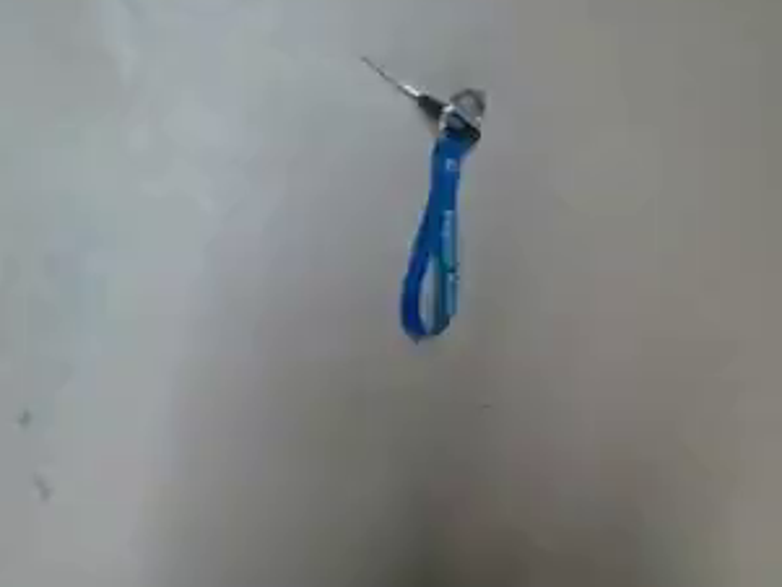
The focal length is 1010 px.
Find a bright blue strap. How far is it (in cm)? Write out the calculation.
Position in the image: (435, 237)
Opposite edges: (424, 337), (449, 136)
Apparent size = sqrt((449 - 424)^2 + (337 - 136)^2) = 203 px
Physical size: about 9.8 cm
Depth = focal length * physical size / apparent size = 1010 * 9.8 / 203 = 48.8 cm
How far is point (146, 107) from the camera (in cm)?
46.5
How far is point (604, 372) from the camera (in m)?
0.510
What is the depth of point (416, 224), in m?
0.487
